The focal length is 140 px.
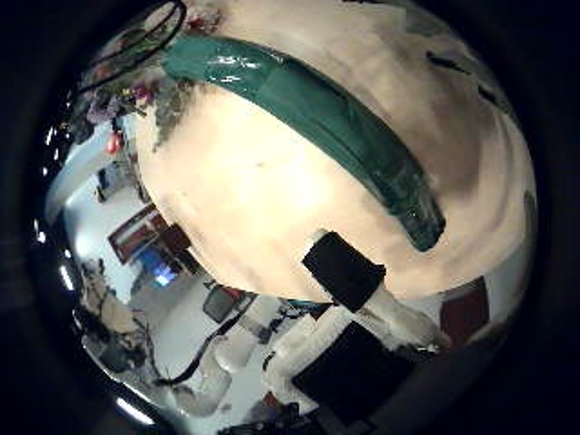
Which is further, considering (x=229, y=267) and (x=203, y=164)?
(x=229, y=267)

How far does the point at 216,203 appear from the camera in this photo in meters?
0.211

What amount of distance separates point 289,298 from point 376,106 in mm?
359

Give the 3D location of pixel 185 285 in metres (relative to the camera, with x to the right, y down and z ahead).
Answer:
(-2.065, 1.481, 2.216)

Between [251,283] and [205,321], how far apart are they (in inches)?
105.42

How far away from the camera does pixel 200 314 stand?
191.1 centimetres

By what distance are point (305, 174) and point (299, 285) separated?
0.656 ft

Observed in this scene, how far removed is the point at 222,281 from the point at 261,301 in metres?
0.287

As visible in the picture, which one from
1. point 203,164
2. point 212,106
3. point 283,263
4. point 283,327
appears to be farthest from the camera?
point 283,327

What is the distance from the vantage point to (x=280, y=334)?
1288mm

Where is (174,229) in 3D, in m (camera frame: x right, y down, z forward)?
(-0.424, 0.058, 0.431)

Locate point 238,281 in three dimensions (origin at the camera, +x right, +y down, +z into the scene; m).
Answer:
(-0.161, 0.232, 0.424)

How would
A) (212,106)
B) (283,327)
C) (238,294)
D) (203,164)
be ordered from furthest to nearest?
(238,294)
(283,327)
(203,164)
(212,106)

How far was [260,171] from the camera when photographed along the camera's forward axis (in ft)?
0.443

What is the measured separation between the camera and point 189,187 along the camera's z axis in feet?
0.760

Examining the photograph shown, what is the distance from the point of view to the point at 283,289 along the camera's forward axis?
27.5cm

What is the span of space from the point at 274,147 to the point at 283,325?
6.304ft

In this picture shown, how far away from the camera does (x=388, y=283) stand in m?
0.133

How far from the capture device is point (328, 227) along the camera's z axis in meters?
0.133

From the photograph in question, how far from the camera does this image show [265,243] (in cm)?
20.4

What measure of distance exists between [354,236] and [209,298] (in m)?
2.550

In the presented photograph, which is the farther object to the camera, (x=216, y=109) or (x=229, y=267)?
(x=229, y=267)

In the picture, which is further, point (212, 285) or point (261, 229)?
point (212, 285)
